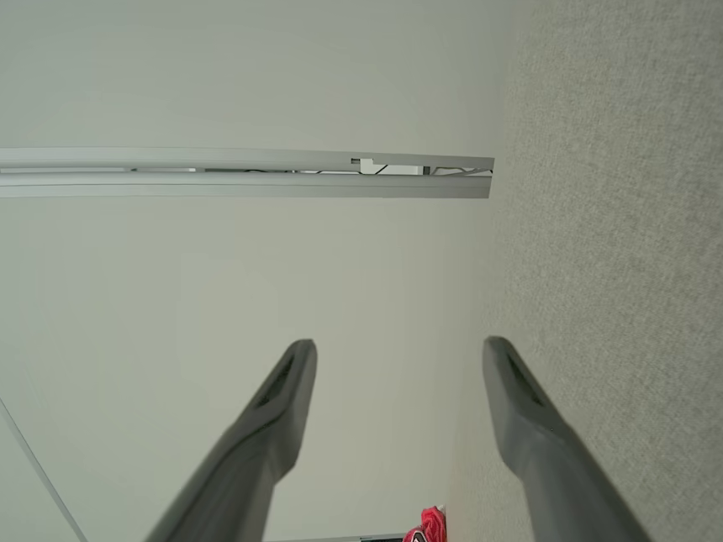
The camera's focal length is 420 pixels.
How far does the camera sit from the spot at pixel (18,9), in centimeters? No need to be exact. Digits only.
58
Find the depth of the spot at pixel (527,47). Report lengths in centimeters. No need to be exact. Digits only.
29
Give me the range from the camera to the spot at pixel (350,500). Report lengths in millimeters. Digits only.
1025
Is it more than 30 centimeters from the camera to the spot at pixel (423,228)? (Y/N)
Y.
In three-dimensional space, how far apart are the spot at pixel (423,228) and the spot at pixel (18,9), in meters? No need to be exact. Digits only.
0.65
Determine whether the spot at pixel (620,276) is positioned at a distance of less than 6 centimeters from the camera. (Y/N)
N.
